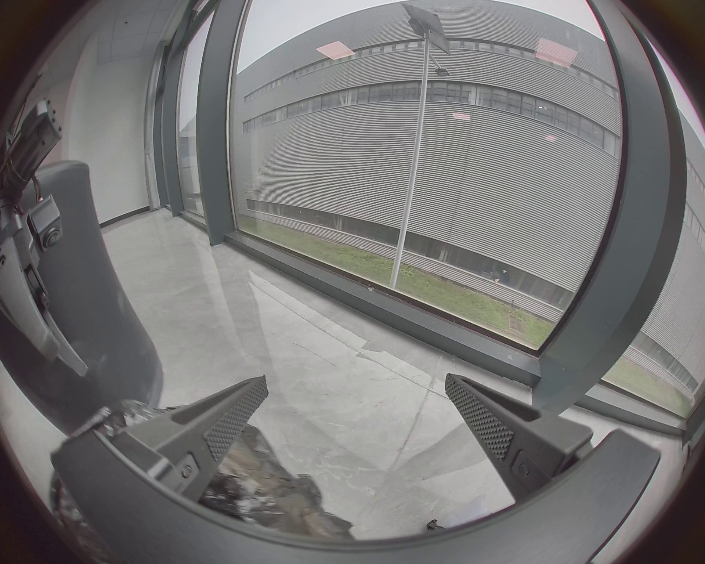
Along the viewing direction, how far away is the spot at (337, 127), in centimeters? Close to 41.1 cm.
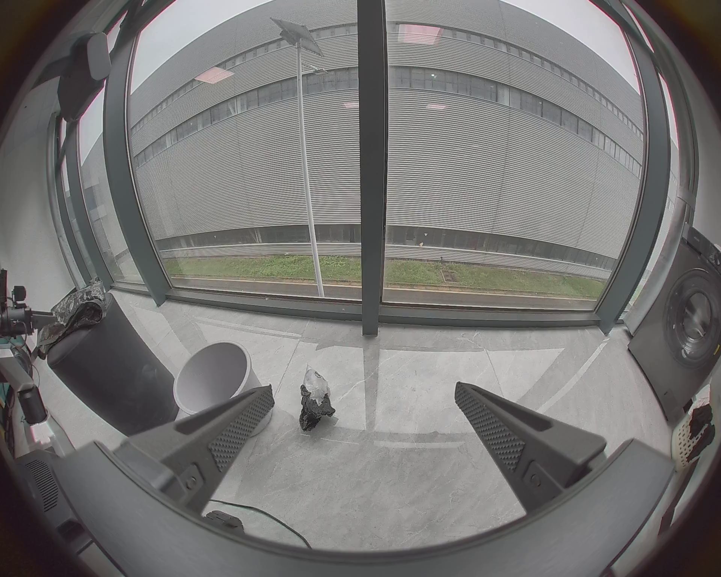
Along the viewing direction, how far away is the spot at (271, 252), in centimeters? Close to 79.6 cm.
